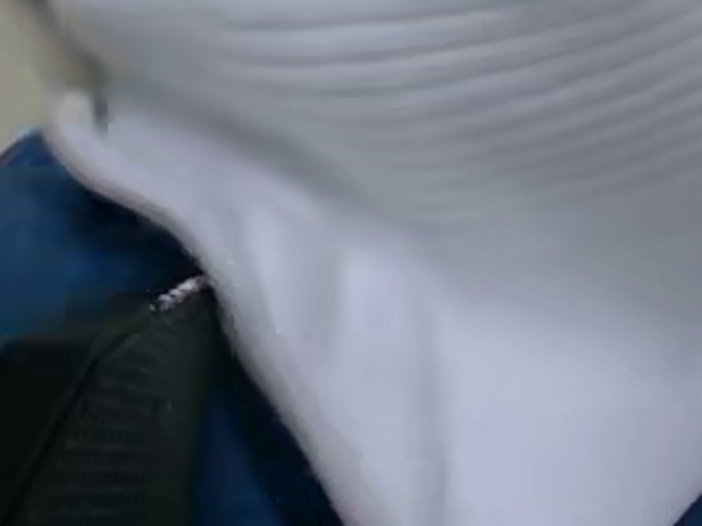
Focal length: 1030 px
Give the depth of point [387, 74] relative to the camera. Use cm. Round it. Roughly 10 cm from the viewpoint.
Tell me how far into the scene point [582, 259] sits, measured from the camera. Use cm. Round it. It's roughly 12 cm from the lens.
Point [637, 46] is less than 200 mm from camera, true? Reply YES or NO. YES.
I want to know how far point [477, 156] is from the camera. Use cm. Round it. Point [477, 156] sits about 11 cm away.
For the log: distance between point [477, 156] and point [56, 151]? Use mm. roughly 44 mm
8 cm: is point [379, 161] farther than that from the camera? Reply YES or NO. YES.
